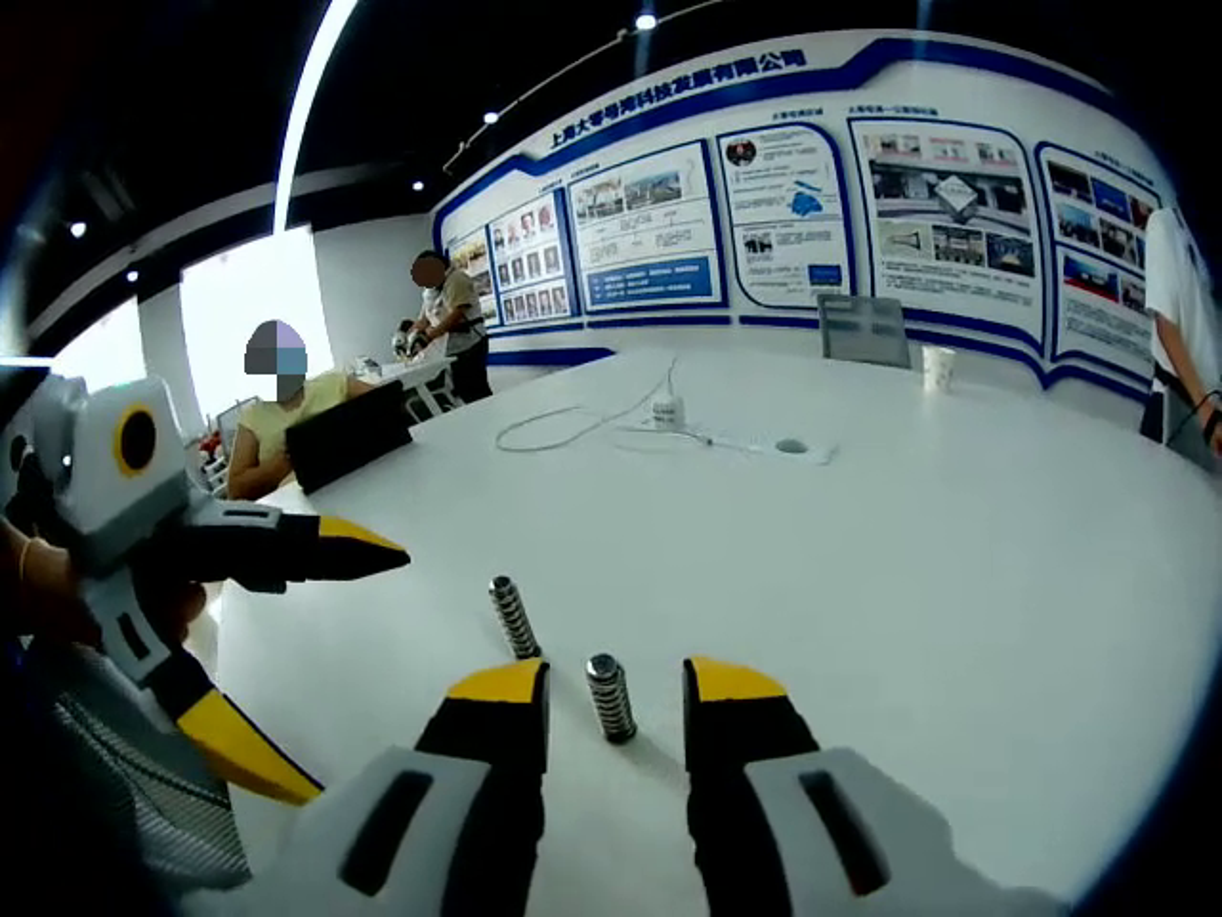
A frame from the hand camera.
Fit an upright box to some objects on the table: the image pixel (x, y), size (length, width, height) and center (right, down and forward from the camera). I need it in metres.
metal spring: [608, 688]; [0.013, 0.011, 0.057]; [0.001, 0.105, 0.147] m
metal spring: [505, 595]; [0.016, 0.007, 0.056]; [-0.052, 0.090, 0.202] m

